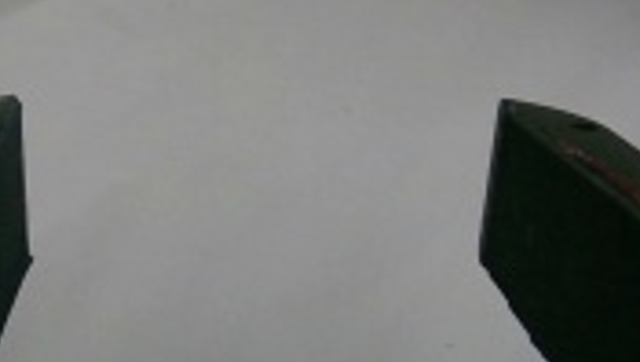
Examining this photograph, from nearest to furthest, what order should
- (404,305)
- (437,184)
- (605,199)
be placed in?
1. (605,199)
2. (404,305)
3. (437,184)

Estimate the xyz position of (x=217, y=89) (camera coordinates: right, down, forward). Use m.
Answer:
(-0.027, -0.024, 0.205)

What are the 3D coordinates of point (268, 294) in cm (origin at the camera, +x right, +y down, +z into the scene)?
(-1.1, 2.4, 17.2)

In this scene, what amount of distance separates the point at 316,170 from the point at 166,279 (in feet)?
0.15

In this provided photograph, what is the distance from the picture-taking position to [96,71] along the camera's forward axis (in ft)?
0.66

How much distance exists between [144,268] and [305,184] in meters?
0.04

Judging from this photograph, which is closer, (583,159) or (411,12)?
(583,159)

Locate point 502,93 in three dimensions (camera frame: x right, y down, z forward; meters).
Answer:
(0.047, -0.024, 0.221)

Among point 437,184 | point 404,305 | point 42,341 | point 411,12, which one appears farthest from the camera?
point 411,12

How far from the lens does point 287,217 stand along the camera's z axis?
18.4 centimetres

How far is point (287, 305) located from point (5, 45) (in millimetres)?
104

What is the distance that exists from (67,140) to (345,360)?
82 mm

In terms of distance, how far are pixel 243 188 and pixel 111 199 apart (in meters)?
0.03

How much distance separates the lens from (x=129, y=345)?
15.9 cm

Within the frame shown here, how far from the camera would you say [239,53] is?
21.4cm

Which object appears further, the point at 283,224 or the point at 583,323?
the point at 283,224

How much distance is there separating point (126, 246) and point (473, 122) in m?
0.10

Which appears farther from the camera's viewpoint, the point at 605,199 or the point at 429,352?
the point at 429,352

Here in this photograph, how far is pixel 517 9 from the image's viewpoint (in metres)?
0.24

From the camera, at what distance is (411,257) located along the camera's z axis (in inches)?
7.25

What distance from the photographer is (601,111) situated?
223 mm

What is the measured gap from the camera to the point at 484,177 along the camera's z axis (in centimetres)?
20.2

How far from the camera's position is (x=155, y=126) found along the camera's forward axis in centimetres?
19.4
